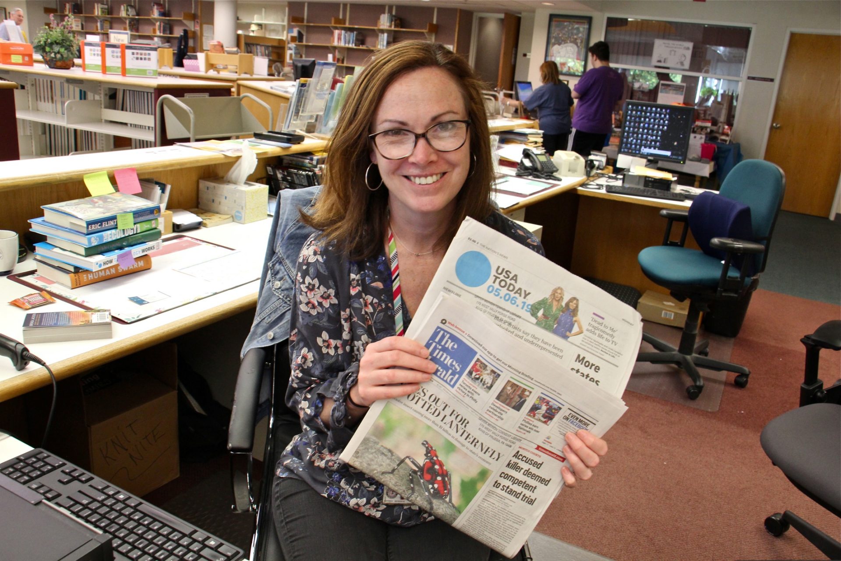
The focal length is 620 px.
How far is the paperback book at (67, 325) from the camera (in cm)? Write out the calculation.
Edge pixels: (22, 329), (111, 322)
Actual size ≈ 18.2 cm
Size in pixels = √((111 − 22)² + (329 − 322)²) = 89 px
Distance from the camera = focal length × actual size / size in pixels = 620 × 18.2 / 89 = 126.8 cm
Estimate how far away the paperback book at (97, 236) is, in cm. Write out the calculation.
Edge pixels: (30, 226), (158, 226)
Actual size ≈ 33.1 cm
Size in pixels = 158 − 30 = 128 px
Distance from the camera = focal length × actual size / size in pixels = 620 × 33.1 / 128 = 160.3 cm
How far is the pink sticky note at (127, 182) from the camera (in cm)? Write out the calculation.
Edge pixels: (123, 168), (131, 194)
Actual size ≈ 8.3 cm
Size in pixels = √((131 − 123)² + (194 − 168)²) = 27 px
Distance from the camera = focal length × actual size / size in pixels = 620 × 8.3 / 27 = 190.6 cm
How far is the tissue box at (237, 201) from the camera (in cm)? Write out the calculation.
Edge pixels: (198, 197), (267, 205)
Actual size ≈ 25.6 cm
Size in pixels = √((267 − 198)² + (205 − 197)²) = 69 px
Distance from the camera = focal length × actual size / size in pixels = 620 × 25.6 / 69 = 230.0 cm
